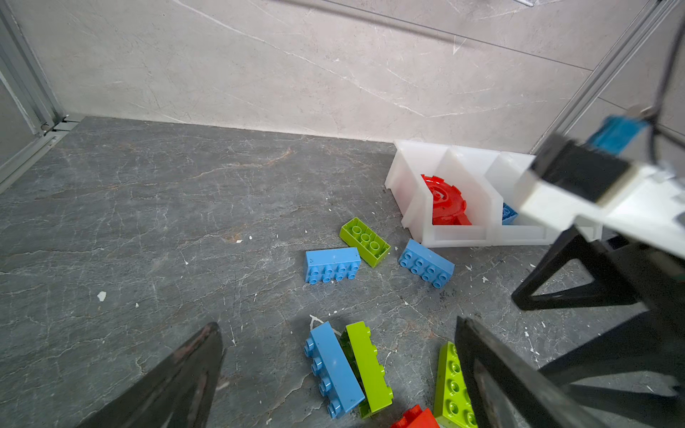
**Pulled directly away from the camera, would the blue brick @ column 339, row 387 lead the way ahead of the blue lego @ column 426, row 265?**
No

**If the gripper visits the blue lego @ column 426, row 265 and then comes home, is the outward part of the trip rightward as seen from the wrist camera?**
Yes

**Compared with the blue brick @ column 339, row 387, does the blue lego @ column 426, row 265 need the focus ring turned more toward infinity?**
Yes

